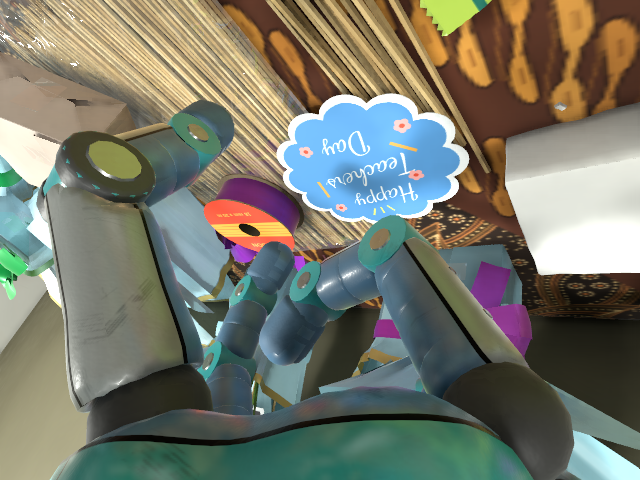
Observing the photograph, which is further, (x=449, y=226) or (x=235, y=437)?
(x=449, y=226)

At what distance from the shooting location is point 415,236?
76 millimetres

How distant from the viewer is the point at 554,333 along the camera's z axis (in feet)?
0.848

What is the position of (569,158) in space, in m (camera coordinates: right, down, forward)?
(0.086, -0.028, 0.115)

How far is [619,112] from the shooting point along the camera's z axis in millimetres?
113

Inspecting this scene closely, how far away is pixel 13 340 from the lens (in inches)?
51.96

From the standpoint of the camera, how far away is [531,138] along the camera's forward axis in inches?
5.05

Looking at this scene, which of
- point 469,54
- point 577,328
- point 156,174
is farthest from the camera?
point 577,328

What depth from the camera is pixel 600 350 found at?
237 mm

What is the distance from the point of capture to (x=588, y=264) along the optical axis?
152mm

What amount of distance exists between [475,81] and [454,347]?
0.360 ft

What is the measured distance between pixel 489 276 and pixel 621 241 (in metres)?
0.060

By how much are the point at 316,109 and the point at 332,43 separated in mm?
34

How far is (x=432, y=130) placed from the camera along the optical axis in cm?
13.8

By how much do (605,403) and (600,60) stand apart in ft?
0.741

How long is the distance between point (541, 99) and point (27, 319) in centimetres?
184.0

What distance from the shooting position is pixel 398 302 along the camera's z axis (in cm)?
6.4

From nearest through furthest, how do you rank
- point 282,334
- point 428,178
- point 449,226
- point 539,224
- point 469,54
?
point 282,334 → point 469,54 → point 539,224 → point 428,178 → point 449,226

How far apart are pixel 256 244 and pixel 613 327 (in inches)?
10.36

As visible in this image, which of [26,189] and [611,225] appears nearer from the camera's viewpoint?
[611,225]

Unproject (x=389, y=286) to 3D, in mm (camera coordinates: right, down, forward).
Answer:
(14, 10, 68)

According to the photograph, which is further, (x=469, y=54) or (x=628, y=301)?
(x=628, y=301)

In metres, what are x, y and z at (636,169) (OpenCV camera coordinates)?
(0.100, -0.022, 0.105)
